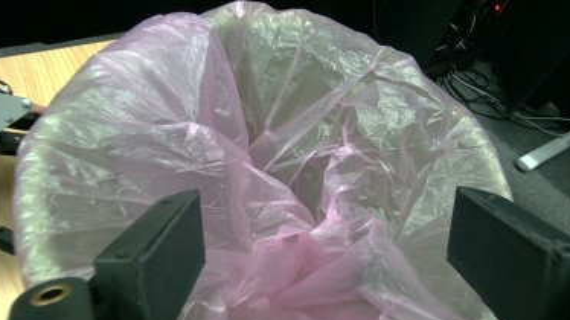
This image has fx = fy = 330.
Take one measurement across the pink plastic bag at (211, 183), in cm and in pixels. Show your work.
True span ≈ 21.1 cm
Opposite edges: (16, 183), (506, 183)
Span in the image = 506 - 16 = 490 px
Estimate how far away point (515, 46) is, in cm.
155.0
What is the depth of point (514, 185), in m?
1.395
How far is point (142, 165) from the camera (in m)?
0.142
